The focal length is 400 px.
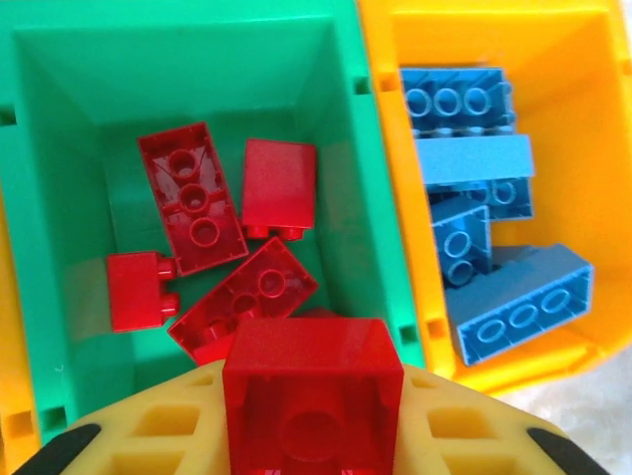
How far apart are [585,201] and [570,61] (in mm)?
65

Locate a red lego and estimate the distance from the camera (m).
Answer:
(313, 393), 0.067 m

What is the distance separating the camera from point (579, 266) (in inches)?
6.67

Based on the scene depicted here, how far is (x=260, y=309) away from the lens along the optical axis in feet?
0.590

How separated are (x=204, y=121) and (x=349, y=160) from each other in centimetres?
8.6

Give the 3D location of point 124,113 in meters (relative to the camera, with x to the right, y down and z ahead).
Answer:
(-0.085, -0.055, 0.174)

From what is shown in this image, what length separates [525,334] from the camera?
18.4 centimetres

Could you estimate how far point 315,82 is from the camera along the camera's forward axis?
0.540ft

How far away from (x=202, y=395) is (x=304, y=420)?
20 millimetres

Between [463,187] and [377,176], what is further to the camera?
[463,187]

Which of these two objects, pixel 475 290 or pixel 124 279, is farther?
pixel 475 290

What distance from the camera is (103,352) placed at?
0.142 meters

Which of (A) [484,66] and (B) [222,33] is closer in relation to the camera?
(B) [222,33]

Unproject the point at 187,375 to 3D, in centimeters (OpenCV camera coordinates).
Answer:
(-2.7, 2.8, 8.1)

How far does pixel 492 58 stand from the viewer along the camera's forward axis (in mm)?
191

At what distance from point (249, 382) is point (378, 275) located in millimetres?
82

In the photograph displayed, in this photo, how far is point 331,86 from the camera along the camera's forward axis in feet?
0.494

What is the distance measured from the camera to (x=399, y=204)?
0.138 metres
